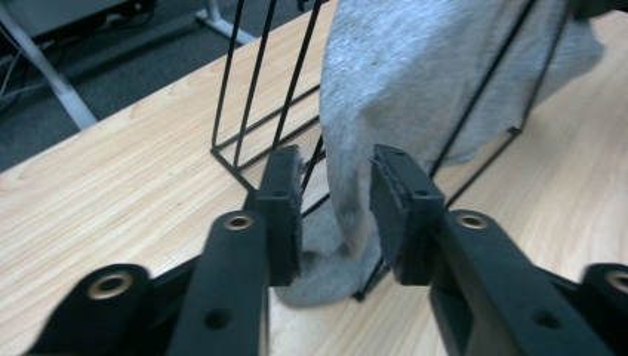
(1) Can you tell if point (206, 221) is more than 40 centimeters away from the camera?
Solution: no
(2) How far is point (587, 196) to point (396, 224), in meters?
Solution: 0.224 meters
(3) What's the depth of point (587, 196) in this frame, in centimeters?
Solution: 22.8 centimeters
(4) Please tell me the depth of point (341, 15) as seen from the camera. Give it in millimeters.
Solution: 156 millimeters
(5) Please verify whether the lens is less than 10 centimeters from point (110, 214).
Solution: no
